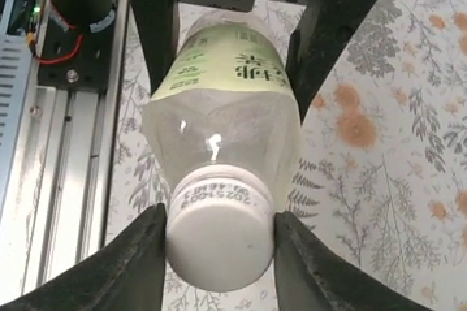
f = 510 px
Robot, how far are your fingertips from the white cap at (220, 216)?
That's about 1.8 centimetres.

